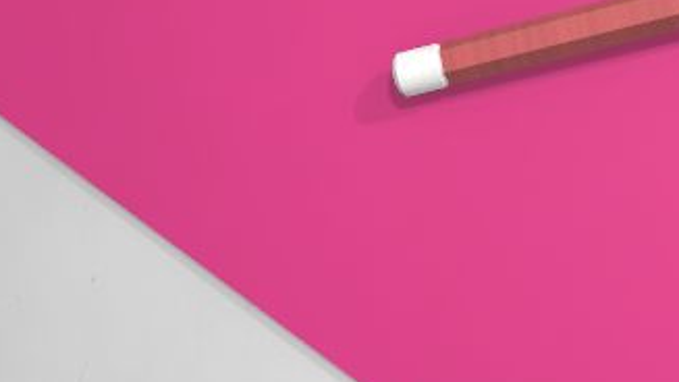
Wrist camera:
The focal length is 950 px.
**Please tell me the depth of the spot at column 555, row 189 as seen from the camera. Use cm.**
17.1

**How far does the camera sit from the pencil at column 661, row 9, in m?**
0.157

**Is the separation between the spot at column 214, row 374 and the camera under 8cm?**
Nope.

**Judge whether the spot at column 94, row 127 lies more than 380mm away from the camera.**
Nope.

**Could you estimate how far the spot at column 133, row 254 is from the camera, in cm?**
20.4

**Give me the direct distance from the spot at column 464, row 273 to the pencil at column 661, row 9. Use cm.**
5.8

